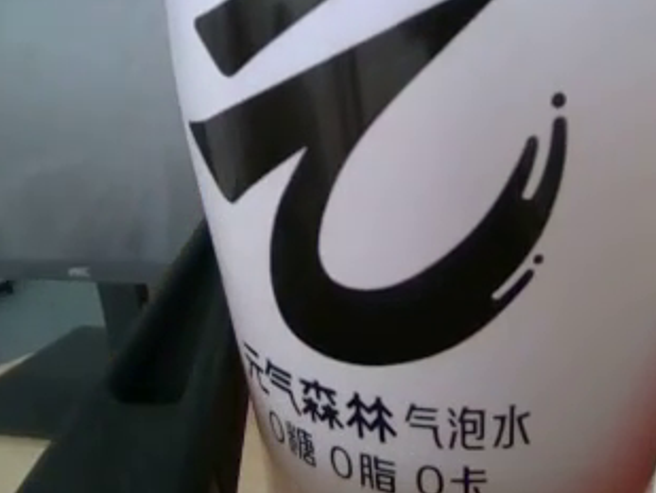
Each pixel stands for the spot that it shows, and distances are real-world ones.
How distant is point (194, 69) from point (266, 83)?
0.035 feet

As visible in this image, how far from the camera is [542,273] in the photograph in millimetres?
66

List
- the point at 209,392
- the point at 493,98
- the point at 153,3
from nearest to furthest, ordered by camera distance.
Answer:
1. the point at 493,98
2. the point at 209,392
3. the point at 153,3

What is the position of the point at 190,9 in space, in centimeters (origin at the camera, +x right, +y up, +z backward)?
(-1.4, 2.4, -7.0)

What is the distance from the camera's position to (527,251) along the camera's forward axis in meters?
0.065

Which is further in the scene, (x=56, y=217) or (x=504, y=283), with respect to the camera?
(x=56, y=217)

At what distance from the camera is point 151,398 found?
0.287 feet

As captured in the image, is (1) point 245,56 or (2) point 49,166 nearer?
(1) point 245,56

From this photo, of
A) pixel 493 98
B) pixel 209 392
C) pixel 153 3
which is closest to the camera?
pixel 493 98

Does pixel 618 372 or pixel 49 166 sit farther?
pixel 49 166

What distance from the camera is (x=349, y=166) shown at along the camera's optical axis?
0.066 metres

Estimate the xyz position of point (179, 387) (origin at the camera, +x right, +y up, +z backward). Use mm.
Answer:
(-18, -17, -88)

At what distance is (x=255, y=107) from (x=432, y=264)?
0.023 metres

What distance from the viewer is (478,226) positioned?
0.212 feet

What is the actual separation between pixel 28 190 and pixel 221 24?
571 millimetres

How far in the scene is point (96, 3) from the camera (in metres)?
0.557

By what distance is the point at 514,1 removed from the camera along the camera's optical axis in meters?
0.056

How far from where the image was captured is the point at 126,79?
55.3 centimetres

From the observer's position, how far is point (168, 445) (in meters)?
0.078

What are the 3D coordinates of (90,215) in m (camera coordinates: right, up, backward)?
(-0.186, 0.025, -0.571)

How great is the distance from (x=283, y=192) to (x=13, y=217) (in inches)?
22.88

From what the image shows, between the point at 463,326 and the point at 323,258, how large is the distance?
0.052ft

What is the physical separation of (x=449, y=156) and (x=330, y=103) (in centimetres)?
1.2
